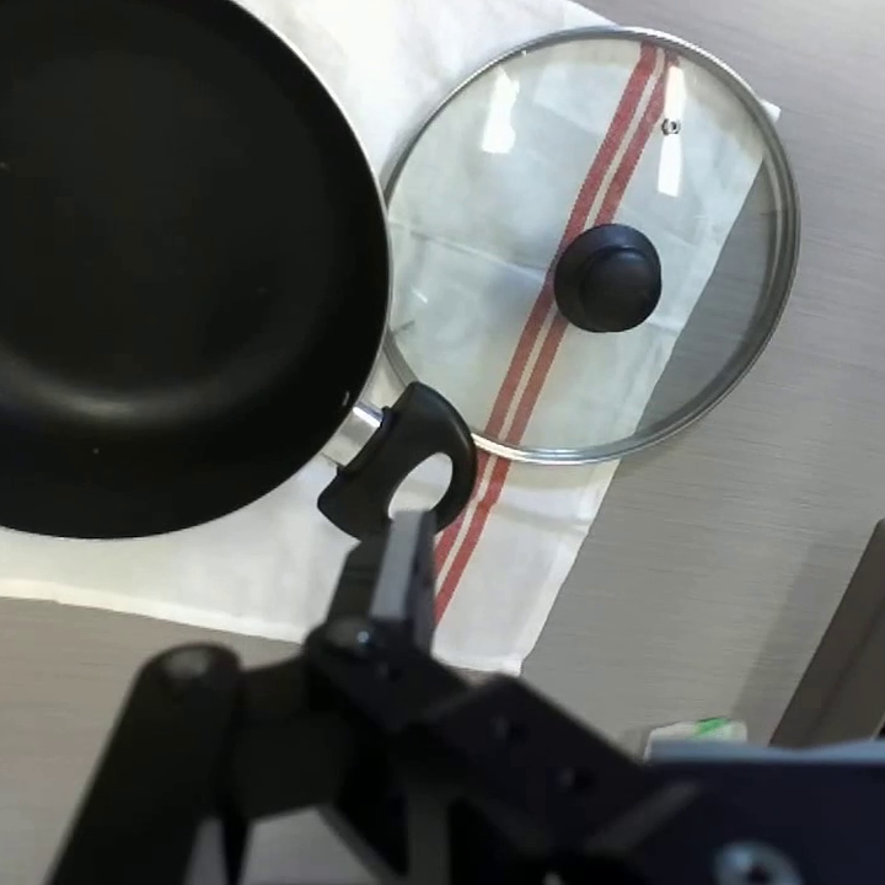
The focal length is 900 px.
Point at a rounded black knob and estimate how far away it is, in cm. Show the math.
Location: (607, 266)
Endpoints: (553, 277), (660, 277)
Size in the image = 660 − 553 = 107 px
Actual size ≈ 5.6 cm
Depth = focal length × actual size / size in the image = 900 × 5.6 / 107 = 47.1 cm
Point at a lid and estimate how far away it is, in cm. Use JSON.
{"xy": [590, 192], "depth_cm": 49.2}
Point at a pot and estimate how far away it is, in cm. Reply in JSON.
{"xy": [55, 213], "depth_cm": 44.1}
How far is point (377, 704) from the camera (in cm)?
10.2
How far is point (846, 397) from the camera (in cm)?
57.9
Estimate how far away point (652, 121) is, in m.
0.48
